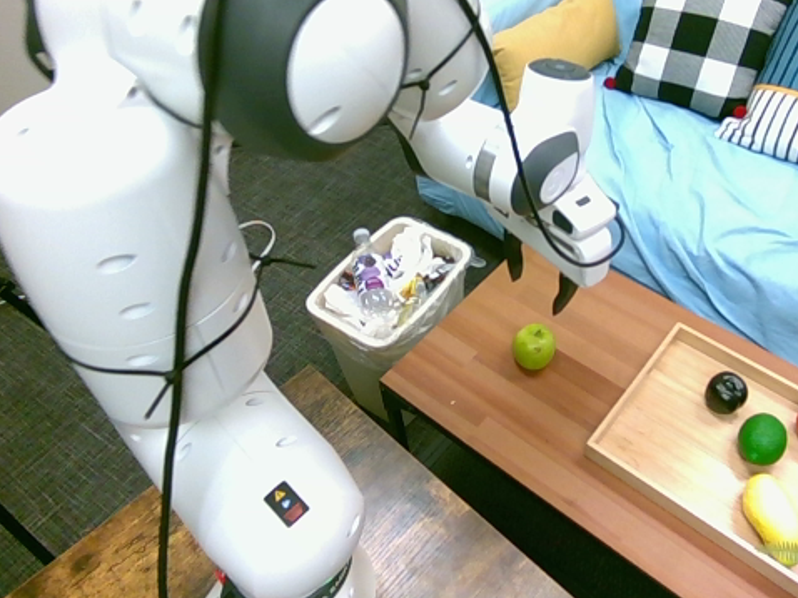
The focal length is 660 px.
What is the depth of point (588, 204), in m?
0.783
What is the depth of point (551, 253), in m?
0.846
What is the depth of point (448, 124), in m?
0.701
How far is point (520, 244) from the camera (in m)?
0.926
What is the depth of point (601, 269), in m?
0.817
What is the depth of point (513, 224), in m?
0.892
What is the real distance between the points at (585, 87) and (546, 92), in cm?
4.8
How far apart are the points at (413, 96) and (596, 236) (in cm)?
37.2
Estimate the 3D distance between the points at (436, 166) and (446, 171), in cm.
1.4
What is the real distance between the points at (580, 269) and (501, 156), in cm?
20.8
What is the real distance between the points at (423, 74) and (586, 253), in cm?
37.8
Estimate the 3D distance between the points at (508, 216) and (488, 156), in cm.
22.4
